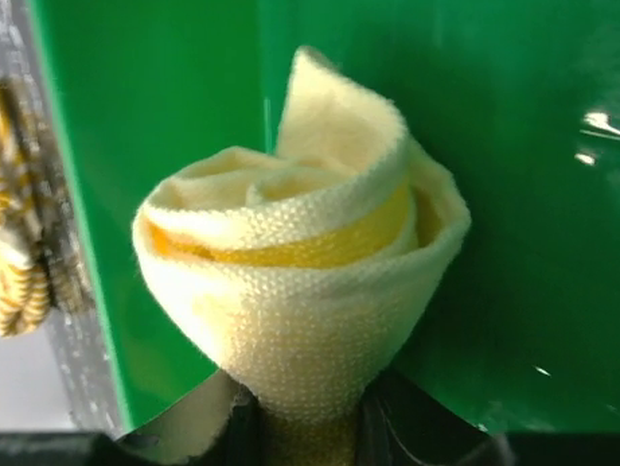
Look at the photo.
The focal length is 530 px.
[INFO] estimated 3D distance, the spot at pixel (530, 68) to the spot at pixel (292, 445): 8.3 cm
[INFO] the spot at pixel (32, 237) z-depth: 58.8 cm
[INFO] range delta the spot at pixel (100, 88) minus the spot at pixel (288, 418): 4.4 cm
